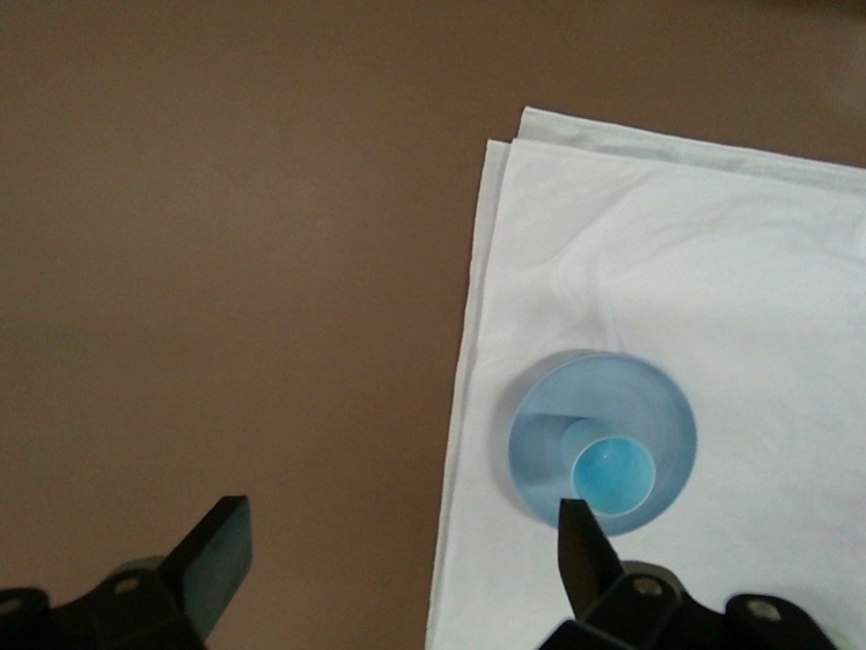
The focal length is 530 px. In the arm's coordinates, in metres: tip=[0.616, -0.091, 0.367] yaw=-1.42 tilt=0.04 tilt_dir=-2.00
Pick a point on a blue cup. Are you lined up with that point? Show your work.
Blue cup: at (602, 429)
Where the gripper would land: (414, 352)
Gap right in the picture: about 0.188 m
Gap up in the picture: about -0.080 m
Picture right, in the arm's axes = (cos(yaw), sin(yaw)) = (cos(-1.42), sin(-1.42)) = (0.150, -0.989)
Picture up, in the arm's axes = (-sin(yaw), cos(yaw)) = (0.989, 0.150)
Move = gap right * picture right + gap up * picture up = 0.188 * (0.150, -0.989) + (-0.080) * (0.989, 0.150) = (-0.051, -0.198) m
Goal = tip + move = (0.616, -0.091) + (-0.051, -0.198) = (0.565, -0.289) m
Length of the move = sqrt((-0.051)^2 + (-0.198)^2) = 0.204 m
Lined up (within 0.02 m)? 0.204 >= 0.02, so no
